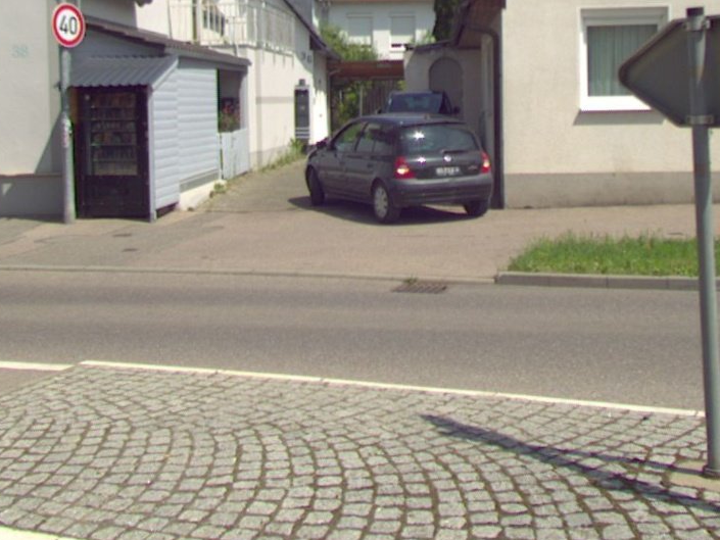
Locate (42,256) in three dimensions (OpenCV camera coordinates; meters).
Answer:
(-3.74, -0.16, 11.95)

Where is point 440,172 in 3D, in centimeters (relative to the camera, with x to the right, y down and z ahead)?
(107, -128, 1365)

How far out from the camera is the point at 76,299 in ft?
31.0

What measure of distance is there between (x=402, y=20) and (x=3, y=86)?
118 feet

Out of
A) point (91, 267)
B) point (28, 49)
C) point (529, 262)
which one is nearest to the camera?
point (529, 262)

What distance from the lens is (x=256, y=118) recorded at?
21620mm

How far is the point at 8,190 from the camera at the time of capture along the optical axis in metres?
15.3

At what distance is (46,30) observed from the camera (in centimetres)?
1489

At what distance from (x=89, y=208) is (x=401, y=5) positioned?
1450 inches

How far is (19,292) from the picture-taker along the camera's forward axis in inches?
386

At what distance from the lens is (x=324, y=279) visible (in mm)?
9975

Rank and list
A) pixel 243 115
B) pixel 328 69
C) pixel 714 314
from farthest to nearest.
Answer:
pixel 328 69
pixel 243 115
pixel 714 314

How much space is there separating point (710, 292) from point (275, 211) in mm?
8403

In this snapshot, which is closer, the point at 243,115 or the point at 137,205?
the point at 137,205

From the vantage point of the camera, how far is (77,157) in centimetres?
1483

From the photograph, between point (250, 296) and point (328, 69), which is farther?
point (328, 69)

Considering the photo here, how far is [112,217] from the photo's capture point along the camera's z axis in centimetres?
1453

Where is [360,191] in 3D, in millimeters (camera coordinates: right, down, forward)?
(-2, -1095, 14544)

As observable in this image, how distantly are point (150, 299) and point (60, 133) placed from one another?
6.96m

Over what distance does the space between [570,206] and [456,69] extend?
38.4 feet

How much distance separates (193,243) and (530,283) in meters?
5.12

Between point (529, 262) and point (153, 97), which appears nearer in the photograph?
point (529, 262)

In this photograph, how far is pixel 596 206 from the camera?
14861 millimetres
